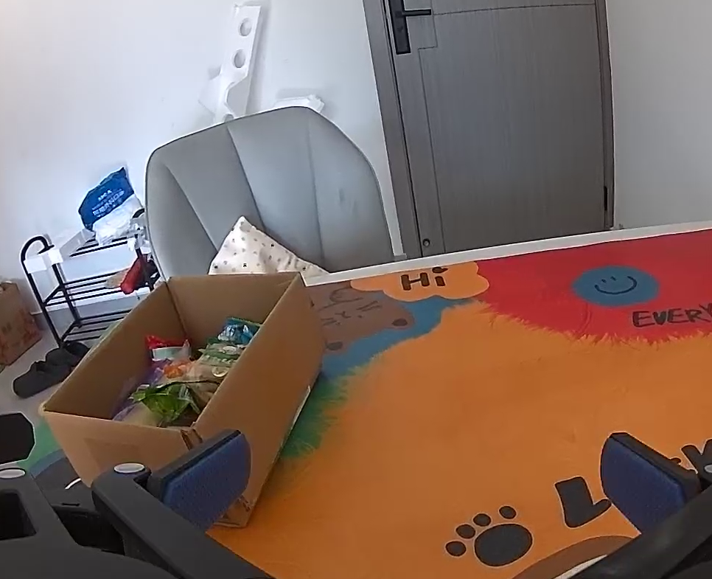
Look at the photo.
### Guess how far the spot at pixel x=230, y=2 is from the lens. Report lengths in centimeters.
approximately 172.9 centimeters

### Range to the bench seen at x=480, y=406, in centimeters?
approximately 41.4 centimeters

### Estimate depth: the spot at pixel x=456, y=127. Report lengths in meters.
approximately 1.897 meters

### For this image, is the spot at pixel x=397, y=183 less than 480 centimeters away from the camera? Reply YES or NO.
YES

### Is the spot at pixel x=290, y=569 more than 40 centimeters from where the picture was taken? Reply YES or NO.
NO

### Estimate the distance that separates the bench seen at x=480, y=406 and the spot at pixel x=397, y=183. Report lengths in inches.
approximately 65.4 inches

